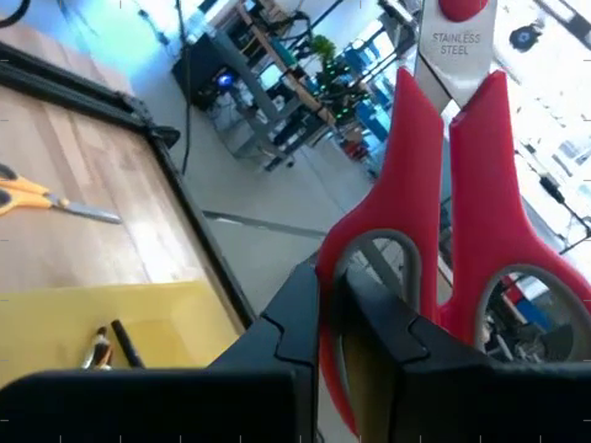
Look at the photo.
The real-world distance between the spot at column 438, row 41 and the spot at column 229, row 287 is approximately 55.4 centimeters.
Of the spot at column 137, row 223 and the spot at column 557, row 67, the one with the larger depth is the spot at column 557, row 67.
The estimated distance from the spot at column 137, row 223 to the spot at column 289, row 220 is 305.6 centimeters.
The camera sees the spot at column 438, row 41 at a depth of 10.1 centimeters.
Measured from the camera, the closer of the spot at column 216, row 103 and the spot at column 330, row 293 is the spot at column 330, row 293.
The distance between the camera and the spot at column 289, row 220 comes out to 360.6 centimeters.
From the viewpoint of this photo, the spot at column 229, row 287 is 61.7 centimeters away.
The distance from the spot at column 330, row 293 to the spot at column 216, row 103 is 383.5 centimeters.
